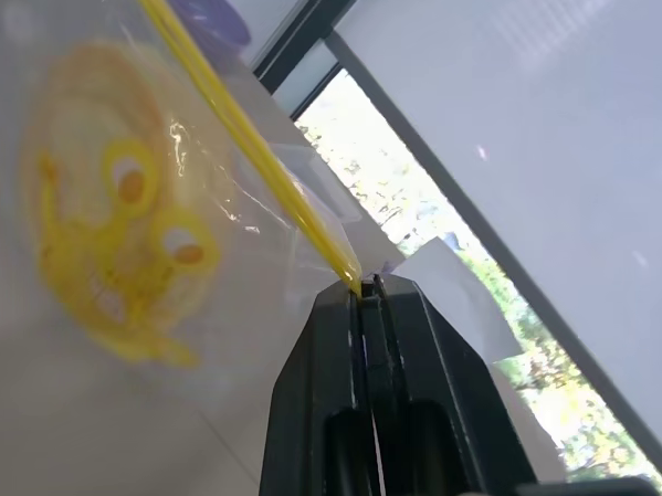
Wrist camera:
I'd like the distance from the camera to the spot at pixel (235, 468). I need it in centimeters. 22.3 cm or so.
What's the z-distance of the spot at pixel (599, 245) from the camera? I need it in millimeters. Maybe 663 mm.
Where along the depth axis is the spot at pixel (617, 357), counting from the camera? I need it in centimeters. Looks like 68.9 cm.
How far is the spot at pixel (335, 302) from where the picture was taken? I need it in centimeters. Estimated at 8.3 cm.
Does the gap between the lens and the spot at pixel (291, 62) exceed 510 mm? Yes.
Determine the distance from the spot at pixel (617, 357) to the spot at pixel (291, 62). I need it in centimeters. My estimate is 74.6 cm.
